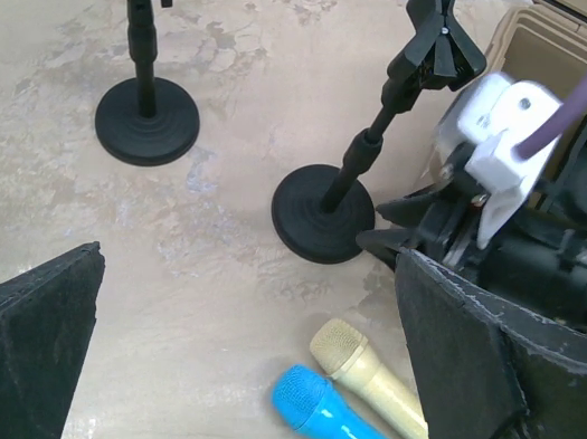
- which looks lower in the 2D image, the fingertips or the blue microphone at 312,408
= The blue microphone at 312,408
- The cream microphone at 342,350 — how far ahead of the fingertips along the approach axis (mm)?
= 80
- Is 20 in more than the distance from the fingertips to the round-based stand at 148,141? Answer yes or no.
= Yes
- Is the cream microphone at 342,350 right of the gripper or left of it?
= right
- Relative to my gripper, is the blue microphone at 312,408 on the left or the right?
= right
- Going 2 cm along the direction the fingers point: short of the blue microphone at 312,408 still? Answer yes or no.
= Yes
